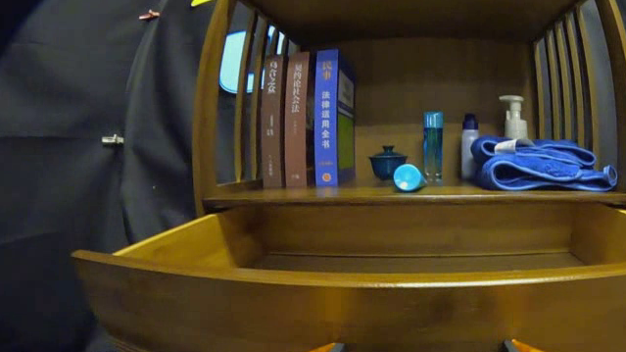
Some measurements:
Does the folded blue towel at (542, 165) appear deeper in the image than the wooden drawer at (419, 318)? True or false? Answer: True
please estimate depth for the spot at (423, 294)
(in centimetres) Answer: 13.0 cm
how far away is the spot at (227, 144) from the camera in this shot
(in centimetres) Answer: 115.8 cm
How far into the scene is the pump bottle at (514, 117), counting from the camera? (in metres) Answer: 0.513 m
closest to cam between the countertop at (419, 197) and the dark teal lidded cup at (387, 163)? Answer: The countertop
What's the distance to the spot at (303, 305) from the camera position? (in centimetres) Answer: 15.0 cm
